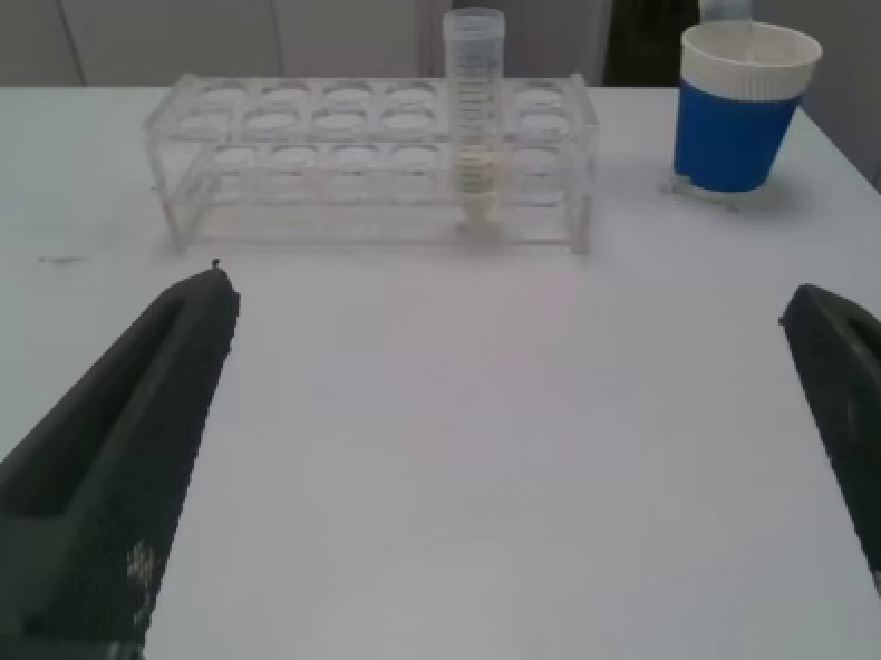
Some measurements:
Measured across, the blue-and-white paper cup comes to 7 centimeters.
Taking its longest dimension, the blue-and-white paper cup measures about 10 centimeters.
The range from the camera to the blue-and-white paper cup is 41 centimeters.
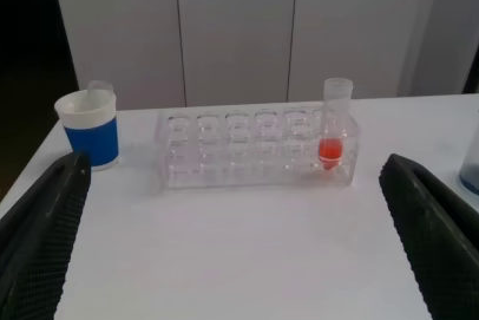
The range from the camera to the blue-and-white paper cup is 47 centimeters.
